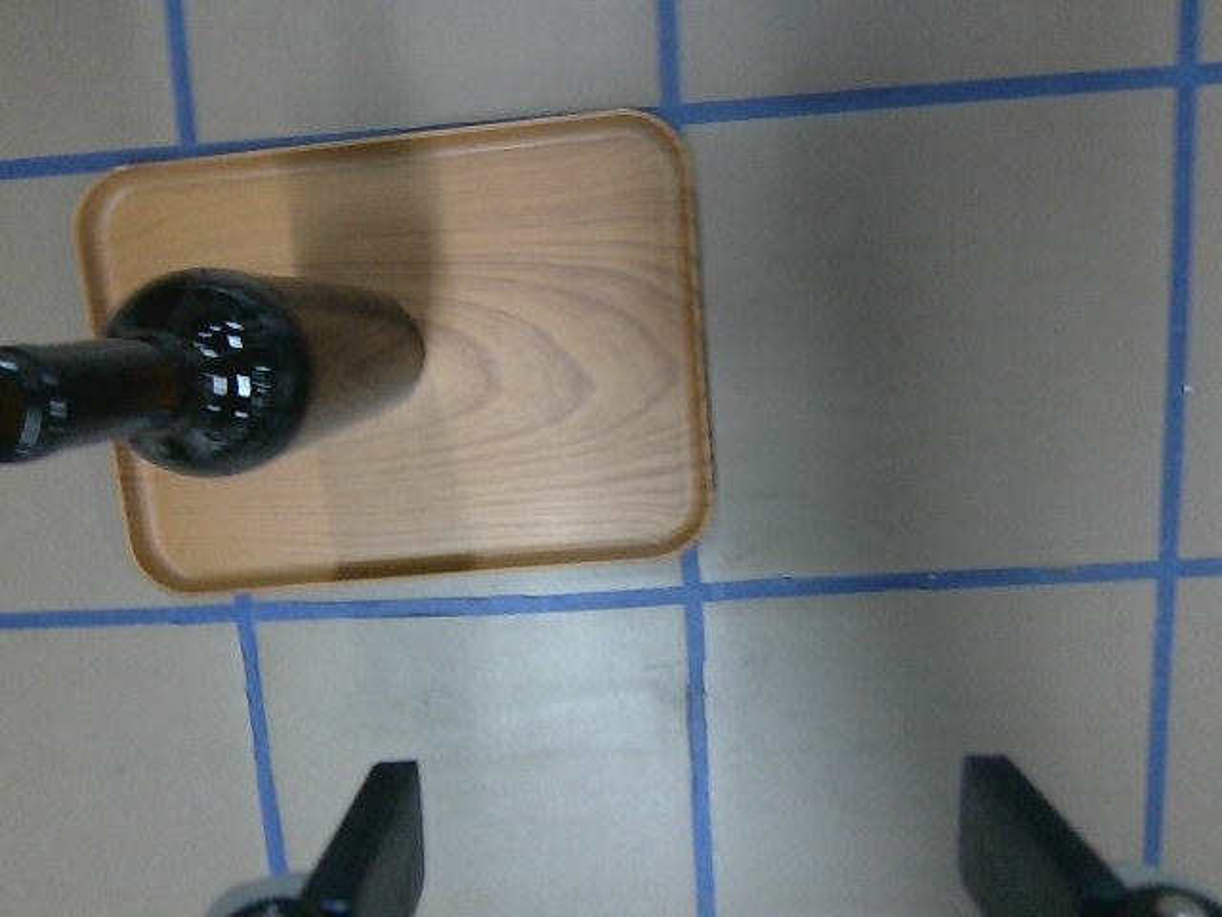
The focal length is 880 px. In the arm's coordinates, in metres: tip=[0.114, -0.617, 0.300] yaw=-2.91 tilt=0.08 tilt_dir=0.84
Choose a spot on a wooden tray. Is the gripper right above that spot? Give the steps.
Wooden tray: pixel (531, 239)
Spot straight below the gripper: (676, 487)
Offset right in the picture: about -0.071 m
Offset up in the picture: about 0.126 m
Picture right, in the arm's axes = (cos(yaw), sin(yaw)) = (cos(-2.91), sin(-2.91)) = (-0.973, -0.230)
Picture up, in the arm's axes = (-sin(yaw), cos(yaw)) = (0.230, -0.973)
Move = offset right * picture right + offset up * picture up = -0.071 * (-0.973, -0.230) + 0.126 * (0.230, -0.973) = (0.098, -0.106) m
Target = tip + move = (0.114, -0.617) + (0.098, -0.106) = (0.212, -0.723) m
Distance to move = sqrt(0.098^2 + (-0.106)^2) = 0.144 m
Lined up (within 0.02 m)? 0.144 >= 0.02, so no
